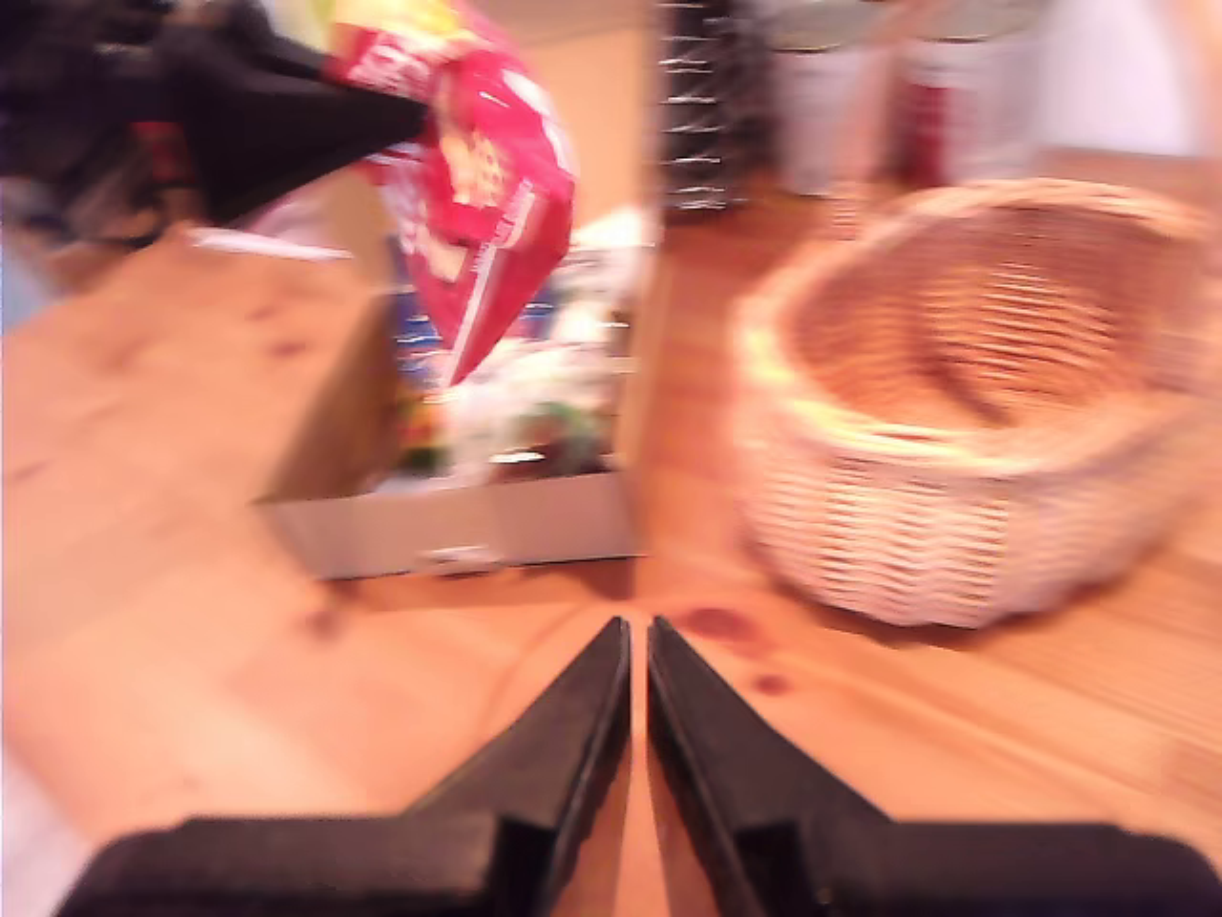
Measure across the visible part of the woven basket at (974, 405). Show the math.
Real size ≈ 21.6 cm
Edge pixels: (976, 184), (976, 625)
Size in the image = 625 - 184 = 441 px
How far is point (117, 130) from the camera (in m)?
0.278
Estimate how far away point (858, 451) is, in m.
0.327
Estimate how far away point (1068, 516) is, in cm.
33.2
